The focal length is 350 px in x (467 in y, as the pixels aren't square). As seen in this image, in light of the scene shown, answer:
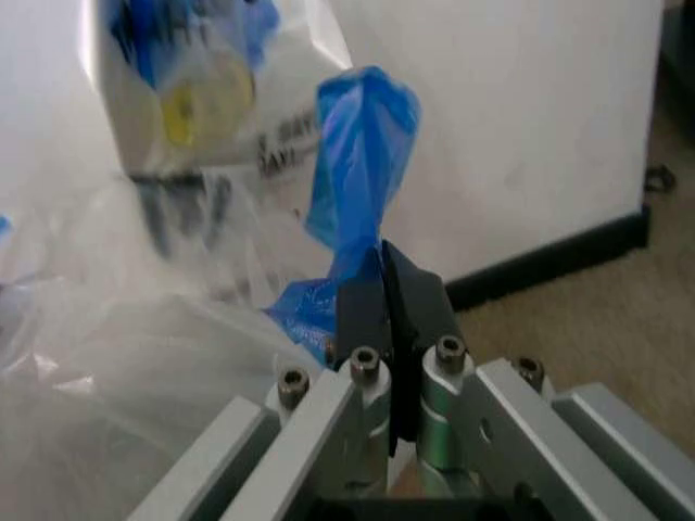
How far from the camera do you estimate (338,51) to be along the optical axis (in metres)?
0.356

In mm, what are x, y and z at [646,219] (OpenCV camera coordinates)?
(446, -49, 510)

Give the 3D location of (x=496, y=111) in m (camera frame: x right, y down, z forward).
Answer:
(0.193, -0.144, 0.440)

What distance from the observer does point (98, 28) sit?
0.328 metres

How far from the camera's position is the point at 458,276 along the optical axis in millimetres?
546

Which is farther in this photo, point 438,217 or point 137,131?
point 438,217

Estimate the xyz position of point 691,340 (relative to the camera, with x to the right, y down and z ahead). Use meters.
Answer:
(0.423, 0.069, 0.423)

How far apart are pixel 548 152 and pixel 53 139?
25.28 inches

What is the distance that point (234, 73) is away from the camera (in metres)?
0.377

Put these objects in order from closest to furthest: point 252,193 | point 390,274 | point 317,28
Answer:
point 390,274
point 317,28
point 252,193

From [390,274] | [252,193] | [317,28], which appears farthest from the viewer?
[252,193]

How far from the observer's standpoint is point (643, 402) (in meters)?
0.399

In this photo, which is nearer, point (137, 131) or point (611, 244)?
point (137, 131)

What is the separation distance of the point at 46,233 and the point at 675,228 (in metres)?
0.923

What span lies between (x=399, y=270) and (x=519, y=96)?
0.402 meters

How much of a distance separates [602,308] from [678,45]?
53.7cm

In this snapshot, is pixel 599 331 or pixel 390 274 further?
pixel 599 331

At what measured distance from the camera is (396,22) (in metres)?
0.396

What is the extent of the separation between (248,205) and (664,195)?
667mm

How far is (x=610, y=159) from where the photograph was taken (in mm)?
470

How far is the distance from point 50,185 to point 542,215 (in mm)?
681

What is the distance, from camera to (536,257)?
530mm

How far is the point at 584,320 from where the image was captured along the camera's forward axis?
0.488 m
